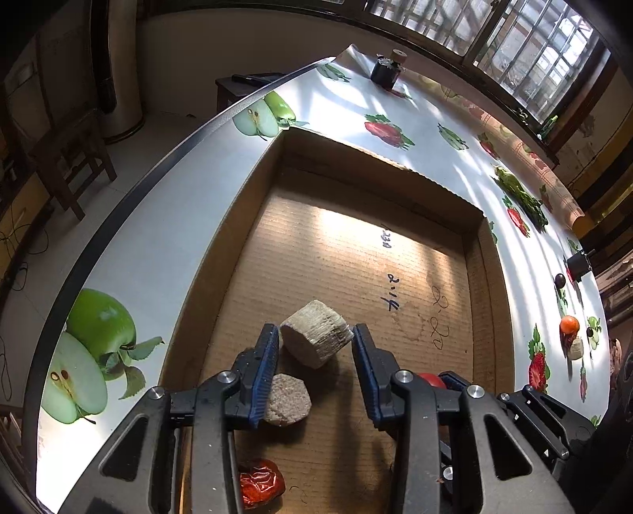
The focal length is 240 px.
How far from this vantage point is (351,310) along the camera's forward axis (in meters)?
0.15

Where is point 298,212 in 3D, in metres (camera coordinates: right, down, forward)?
(-0.012, -0.039, 0.172)

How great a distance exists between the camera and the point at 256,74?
2.801 feet

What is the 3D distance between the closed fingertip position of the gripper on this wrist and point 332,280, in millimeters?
36

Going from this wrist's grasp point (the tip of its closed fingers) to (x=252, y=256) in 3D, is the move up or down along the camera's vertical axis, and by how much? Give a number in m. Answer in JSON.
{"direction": "up", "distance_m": 0.041}

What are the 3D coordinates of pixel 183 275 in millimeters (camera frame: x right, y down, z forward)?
(-77, 5, 127)

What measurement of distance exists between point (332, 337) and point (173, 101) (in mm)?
1817

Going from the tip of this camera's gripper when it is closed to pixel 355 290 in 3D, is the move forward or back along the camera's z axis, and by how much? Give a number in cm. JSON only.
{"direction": "forward", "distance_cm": 2.3}

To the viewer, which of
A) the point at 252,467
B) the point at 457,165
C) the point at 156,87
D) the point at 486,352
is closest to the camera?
the point at 252,467

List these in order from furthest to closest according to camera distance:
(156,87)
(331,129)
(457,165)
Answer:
(156,87)
(457,165)
(331,129)

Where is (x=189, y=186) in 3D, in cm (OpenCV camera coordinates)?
(-8.3, -5.3, 13.8)

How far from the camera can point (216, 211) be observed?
0.15 m

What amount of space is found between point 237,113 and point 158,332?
0.18 meters

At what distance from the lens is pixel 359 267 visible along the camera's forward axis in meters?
0.16

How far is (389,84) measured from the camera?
1.296 ft

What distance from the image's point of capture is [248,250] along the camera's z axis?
0.15 m

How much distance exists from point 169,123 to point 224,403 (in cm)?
181.1

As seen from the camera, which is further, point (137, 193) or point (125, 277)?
point (137, 193)

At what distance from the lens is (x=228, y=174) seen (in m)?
0.16

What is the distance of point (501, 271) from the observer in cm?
15.9

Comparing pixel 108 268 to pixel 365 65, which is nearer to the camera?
pixel 108 268

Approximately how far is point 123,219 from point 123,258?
1.02 inches

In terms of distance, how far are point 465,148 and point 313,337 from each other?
0.46m

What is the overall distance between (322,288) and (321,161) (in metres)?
0.10

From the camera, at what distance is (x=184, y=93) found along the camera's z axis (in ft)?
3.57

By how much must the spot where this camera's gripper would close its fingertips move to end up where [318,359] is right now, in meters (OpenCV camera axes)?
(0.001, 0.009, -0.023)

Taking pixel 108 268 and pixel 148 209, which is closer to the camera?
pixel 108 268
